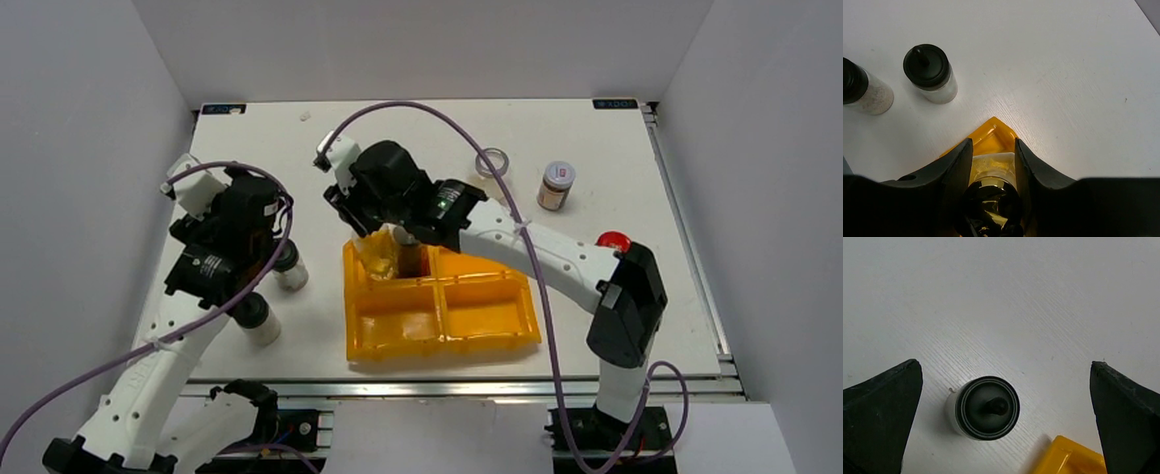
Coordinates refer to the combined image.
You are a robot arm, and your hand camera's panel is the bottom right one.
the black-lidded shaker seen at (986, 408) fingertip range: 15.0 cm
